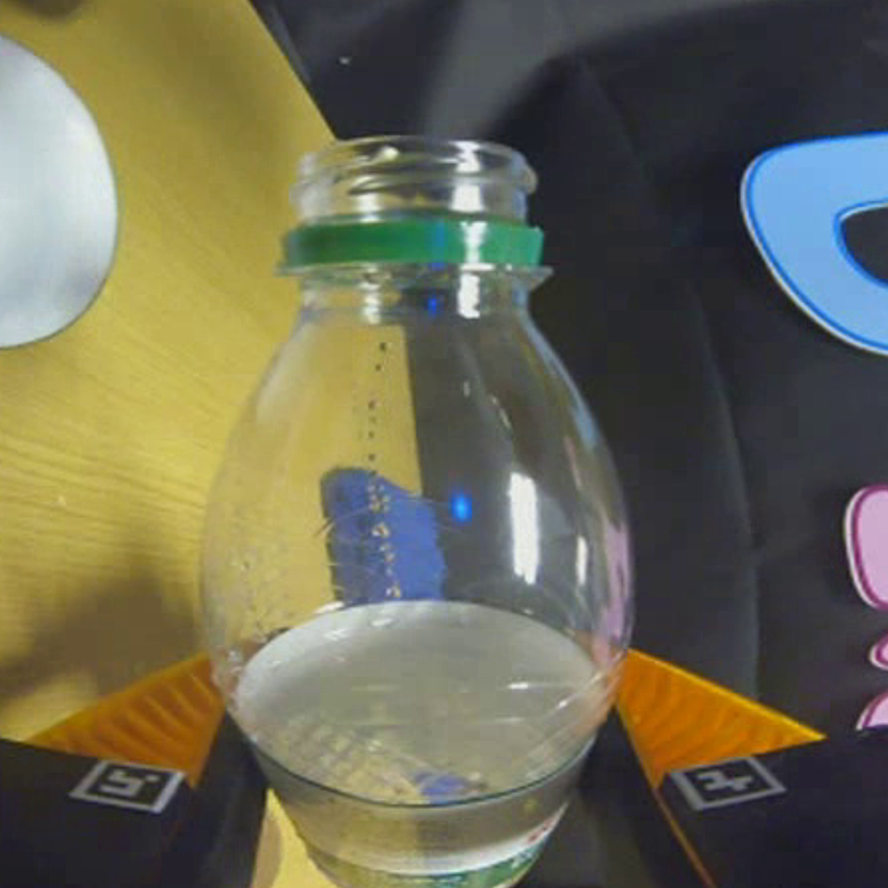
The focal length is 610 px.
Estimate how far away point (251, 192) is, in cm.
29.7
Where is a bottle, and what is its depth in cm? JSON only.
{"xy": [411, 516], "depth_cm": 7.8}
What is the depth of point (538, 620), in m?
0.081
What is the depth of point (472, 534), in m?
0.079
